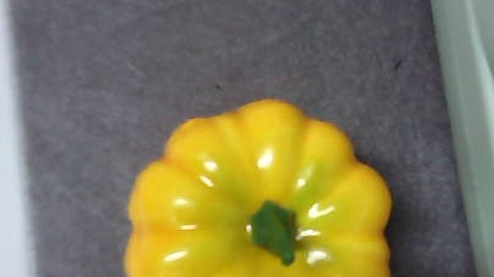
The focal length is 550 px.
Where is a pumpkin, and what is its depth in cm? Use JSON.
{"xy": [259, 235], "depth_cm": 14.6}
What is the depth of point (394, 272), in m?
0.199
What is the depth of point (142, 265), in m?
0.150
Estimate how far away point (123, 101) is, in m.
0.201
